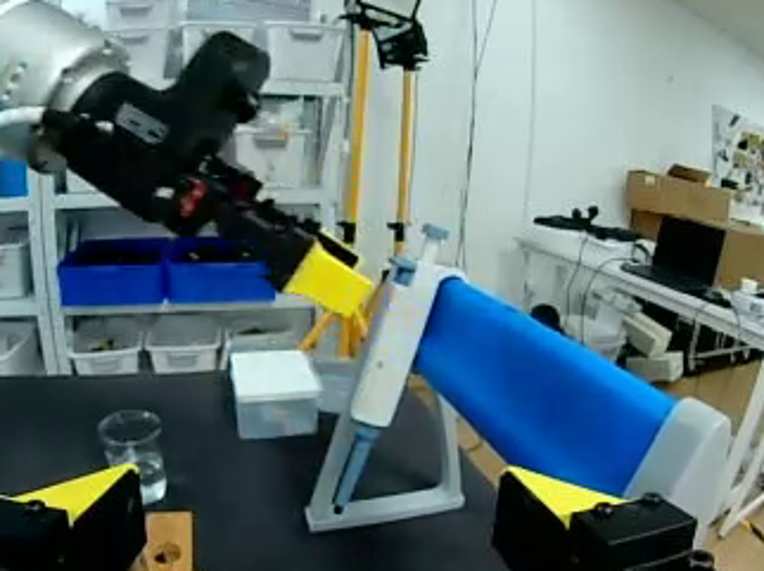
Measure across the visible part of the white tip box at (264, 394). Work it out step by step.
True size ~ 10.8 cm
Endpoints: (234, 396), (322, 392)
Size in pixels = sqrt((322 - 234)**2 + (396 - 392)**2) = 88 px
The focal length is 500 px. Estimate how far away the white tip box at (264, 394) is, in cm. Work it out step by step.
Depth = focal length * true size / size in pixels = 500 * 10.8 / 88 = 61.4 cm
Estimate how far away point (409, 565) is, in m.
0.405
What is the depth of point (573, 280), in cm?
279.3
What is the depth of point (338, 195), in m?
1.936
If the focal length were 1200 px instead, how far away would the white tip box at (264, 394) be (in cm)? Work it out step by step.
Depth = focal length * true size / size in pixels = 1200 * 10.8 / 88 = 147.3 cm
